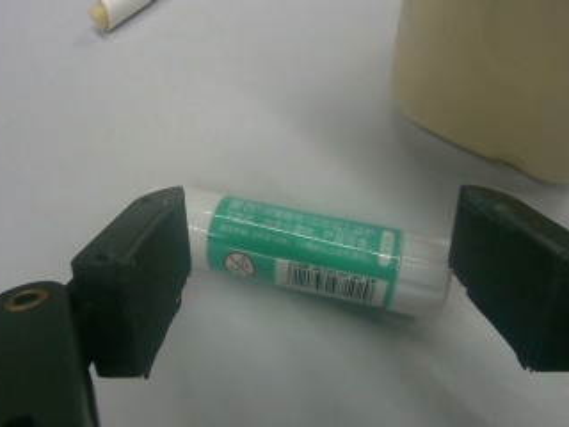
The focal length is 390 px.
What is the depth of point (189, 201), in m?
0.12
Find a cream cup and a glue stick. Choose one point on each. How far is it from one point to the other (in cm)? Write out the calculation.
Cream cup: pixel (530, 72), depth ≈ 9.8 cm
Glue stick: pixel (317, 258), depth ≈ 11.1 cm
Difference in the image plane ≈ 7.2 cm
Depth difference = 11.1 - 9.8 = 1.3 cm
Straight-line distance = sqrt(difference in the image plane^2 + depth difference^2) = sqrt(7.2^2 + 1.3^2) = 7.3 cm
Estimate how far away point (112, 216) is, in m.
0.15
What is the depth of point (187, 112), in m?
0.17
